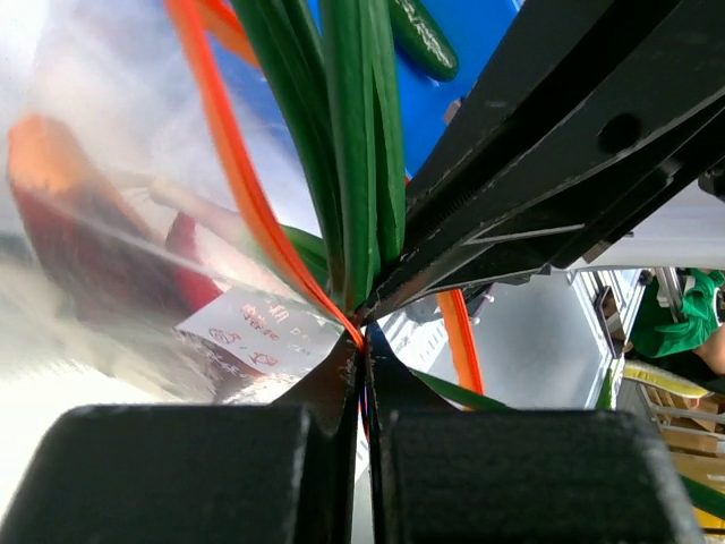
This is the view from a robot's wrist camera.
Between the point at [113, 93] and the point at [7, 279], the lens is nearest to the point at [7, 279].
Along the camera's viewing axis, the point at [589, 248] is 0.157 meters out.
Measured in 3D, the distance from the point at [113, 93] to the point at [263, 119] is 0.122 meters.
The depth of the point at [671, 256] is 0.399 meters.
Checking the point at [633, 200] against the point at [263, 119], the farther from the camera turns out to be the point at [263, 119].
